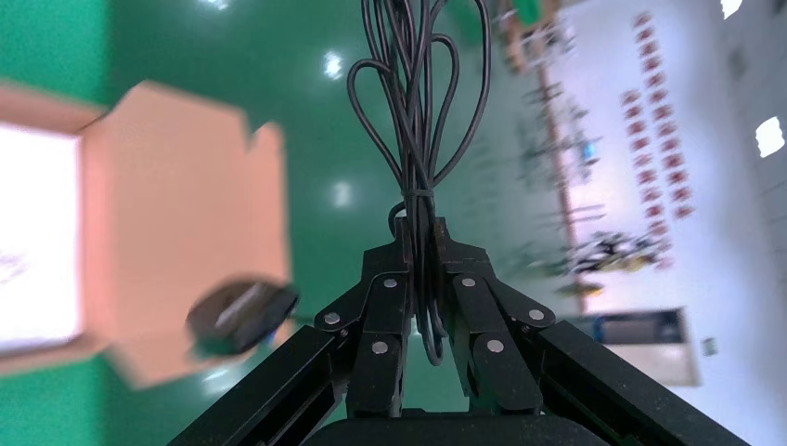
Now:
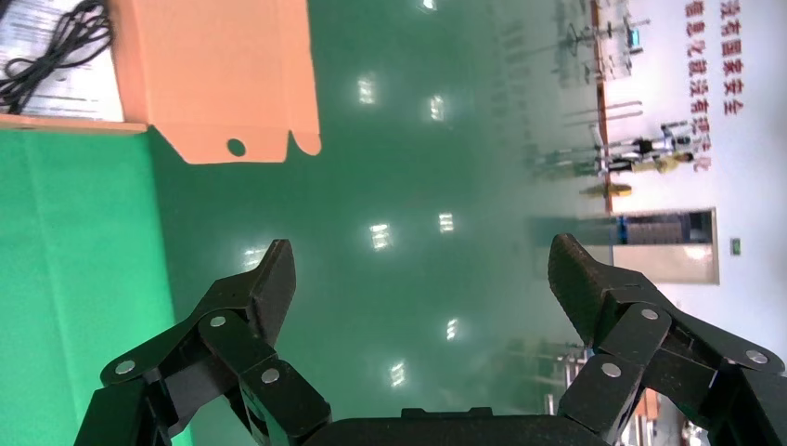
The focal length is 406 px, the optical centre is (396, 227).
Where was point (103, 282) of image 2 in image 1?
out of view
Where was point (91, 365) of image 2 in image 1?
out of view
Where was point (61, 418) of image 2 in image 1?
out of view
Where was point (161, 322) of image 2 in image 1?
out of view
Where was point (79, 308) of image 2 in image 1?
out of view
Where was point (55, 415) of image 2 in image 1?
out of view
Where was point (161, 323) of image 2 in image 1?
out of view
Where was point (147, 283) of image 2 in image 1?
out of view
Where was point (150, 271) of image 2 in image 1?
out of view
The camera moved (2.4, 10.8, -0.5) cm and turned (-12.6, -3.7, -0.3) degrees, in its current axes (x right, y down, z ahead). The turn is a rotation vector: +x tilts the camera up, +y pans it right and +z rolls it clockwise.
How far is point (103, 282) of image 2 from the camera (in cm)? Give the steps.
Match in image 1: out of view, so can't triangulate
Depth by eye ≈ 40.0 cm
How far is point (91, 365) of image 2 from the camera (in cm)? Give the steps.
Match in image 1: out of view, so can't triangulate
Depth by eye ≈ 38.9 cm
